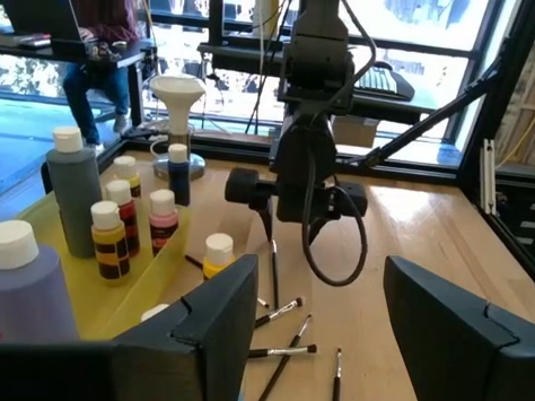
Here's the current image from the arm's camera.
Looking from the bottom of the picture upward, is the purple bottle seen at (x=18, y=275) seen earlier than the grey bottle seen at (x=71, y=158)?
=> yes
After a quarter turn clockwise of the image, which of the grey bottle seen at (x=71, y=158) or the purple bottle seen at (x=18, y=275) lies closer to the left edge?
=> the purple bottle
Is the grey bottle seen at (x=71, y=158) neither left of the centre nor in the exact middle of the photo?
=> no
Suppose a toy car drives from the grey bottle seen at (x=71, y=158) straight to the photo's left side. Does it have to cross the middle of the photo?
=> no
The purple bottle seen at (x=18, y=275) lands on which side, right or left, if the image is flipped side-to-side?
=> right
